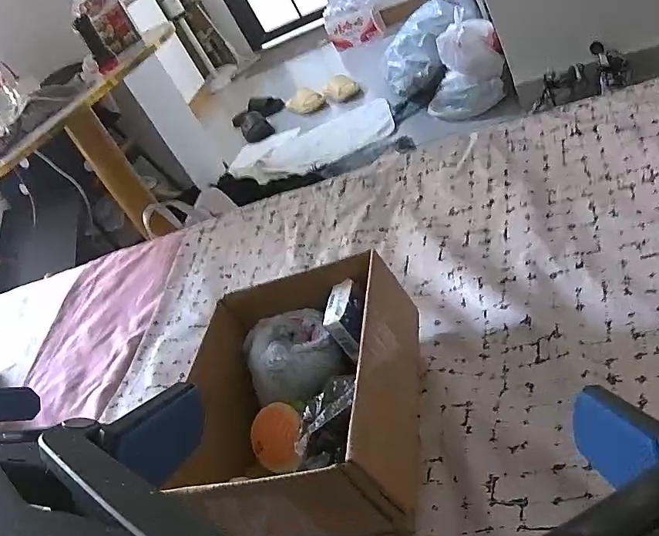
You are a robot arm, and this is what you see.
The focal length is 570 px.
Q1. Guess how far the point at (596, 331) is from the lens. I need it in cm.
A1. 40.7 cm

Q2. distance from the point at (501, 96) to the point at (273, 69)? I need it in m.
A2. 1.713 m

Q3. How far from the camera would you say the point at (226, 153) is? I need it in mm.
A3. 2309 mm

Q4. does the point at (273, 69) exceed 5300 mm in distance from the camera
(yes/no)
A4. no

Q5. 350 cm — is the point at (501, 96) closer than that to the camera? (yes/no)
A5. yes

